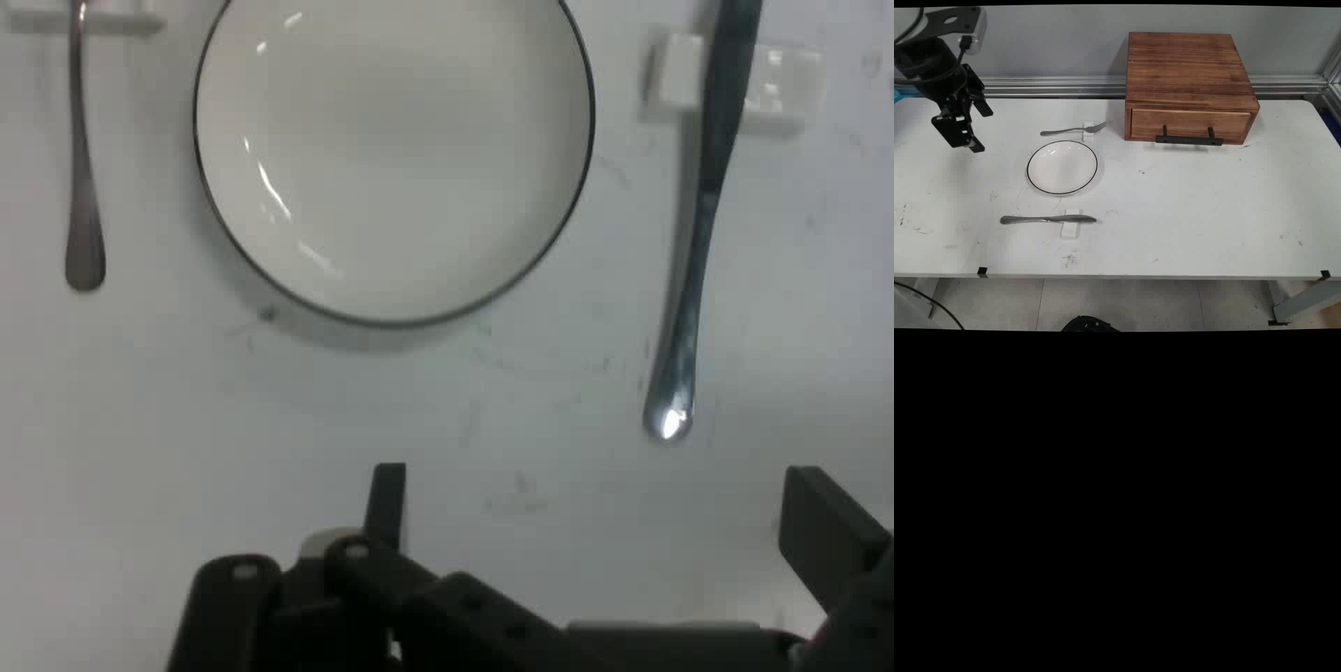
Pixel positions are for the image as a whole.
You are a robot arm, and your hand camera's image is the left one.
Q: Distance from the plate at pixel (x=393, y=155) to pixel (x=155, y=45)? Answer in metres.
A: approximately 0.129 m
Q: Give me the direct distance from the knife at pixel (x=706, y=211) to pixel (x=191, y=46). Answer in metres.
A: approximately 0.265 m
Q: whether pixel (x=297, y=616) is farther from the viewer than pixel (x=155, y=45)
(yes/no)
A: no
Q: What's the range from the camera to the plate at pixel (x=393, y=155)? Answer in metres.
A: approximately 0.418 m
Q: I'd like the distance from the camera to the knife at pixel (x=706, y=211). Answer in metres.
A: approximately 0.413 m
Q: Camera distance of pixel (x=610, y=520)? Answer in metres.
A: approximately 0.436 m
